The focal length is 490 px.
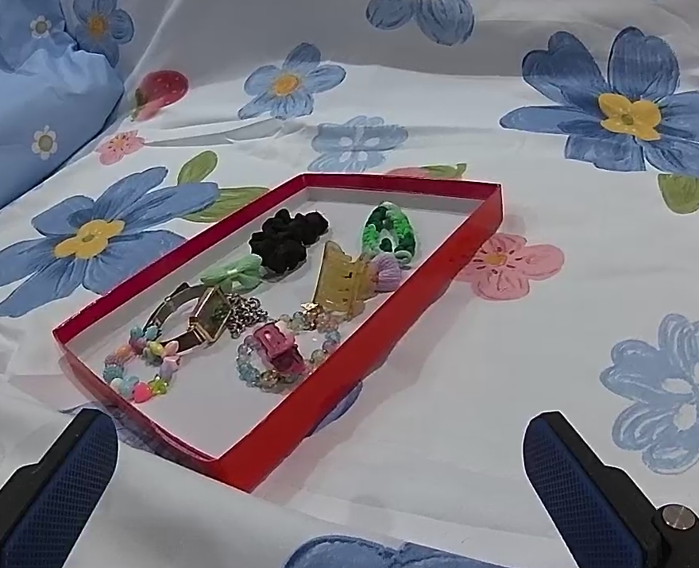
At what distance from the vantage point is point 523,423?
8.29 inches

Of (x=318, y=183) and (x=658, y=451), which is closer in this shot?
(x=658, y=451)

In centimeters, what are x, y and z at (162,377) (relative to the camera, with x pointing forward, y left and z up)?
(27.9, 11.3, -5.8)

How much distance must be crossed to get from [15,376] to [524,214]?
40.3cm

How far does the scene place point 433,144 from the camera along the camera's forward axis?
18.93 inches

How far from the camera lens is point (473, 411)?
0.22 metres

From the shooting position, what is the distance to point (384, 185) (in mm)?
429

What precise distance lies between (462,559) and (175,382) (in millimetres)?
205

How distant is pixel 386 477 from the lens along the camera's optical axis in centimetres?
19.6

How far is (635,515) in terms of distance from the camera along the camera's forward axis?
0.07 meters

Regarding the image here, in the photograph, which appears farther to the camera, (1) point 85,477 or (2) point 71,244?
(2) point 71,244

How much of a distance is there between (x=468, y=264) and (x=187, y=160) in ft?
1.33

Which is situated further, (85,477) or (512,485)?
(512,485)

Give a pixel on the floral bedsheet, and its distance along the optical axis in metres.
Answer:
(464, 108), 0.521 metres

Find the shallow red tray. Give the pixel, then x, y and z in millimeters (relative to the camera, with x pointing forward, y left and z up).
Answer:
(388, 311), at (259, -21, -14)

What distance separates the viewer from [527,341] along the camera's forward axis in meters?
0.26

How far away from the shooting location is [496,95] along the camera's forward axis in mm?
521

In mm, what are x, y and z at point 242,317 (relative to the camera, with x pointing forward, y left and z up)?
(322, 71, -23)

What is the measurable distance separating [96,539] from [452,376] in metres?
0.18
